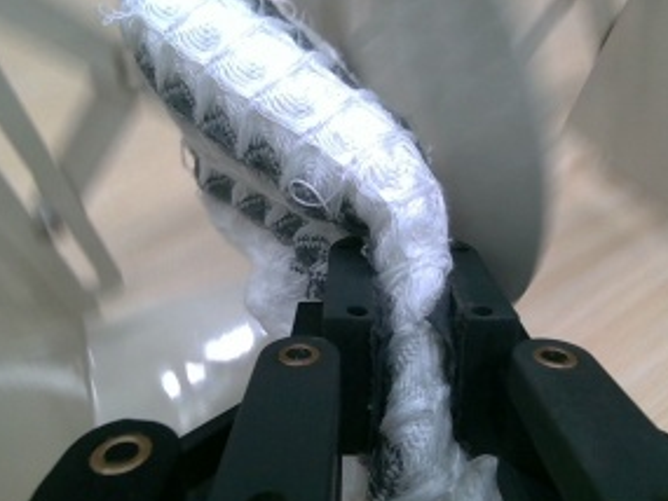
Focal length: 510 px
how far away is the surface at (83, 223) from the camera in this shot
Report lengths in inches. Round it.
Answer: 7 inches
how far away is the surface at (256, 76) from the camera in this shot
Report lengths in inches. Round it.
Answer: 3 inches
how far away is the surface at (130, 254) from the camera in this shot
Report lengths in inches. Round it.
Answer: 9 inches
how far away is the surface at (439, 380) from the camera in this shot
Report lengths in inches. Round it.
Answer: 3 inches
how far away is the surface at (481, 172) from the camera in this shot
Report lengths in inches. Round it.
Answer: 3 inches
